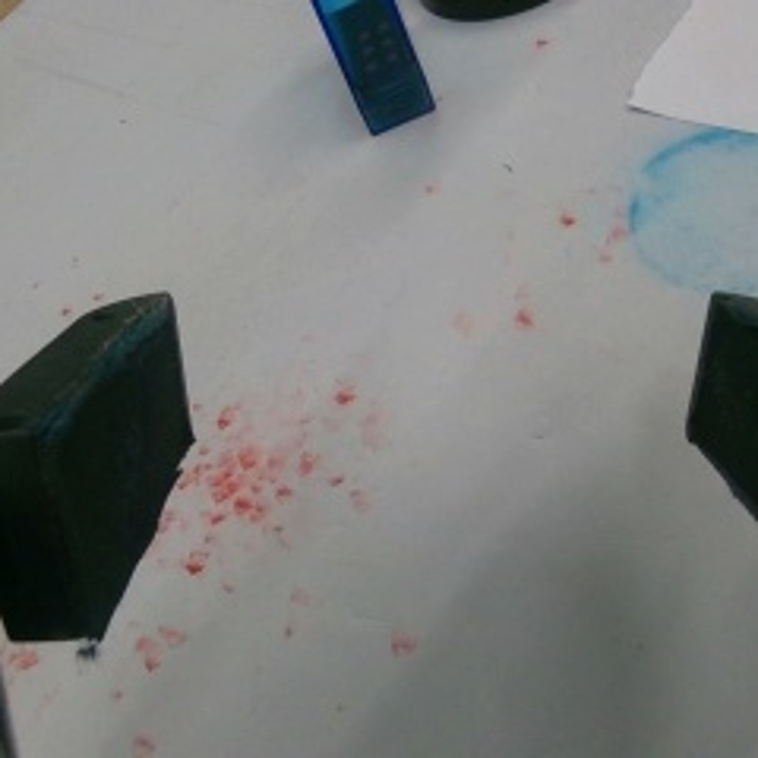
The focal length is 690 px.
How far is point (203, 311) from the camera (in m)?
0.195
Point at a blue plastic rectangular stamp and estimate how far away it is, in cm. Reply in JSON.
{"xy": [396, 96], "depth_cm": 19.8}
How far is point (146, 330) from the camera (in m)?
0.095
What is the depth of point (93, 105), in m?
0.280
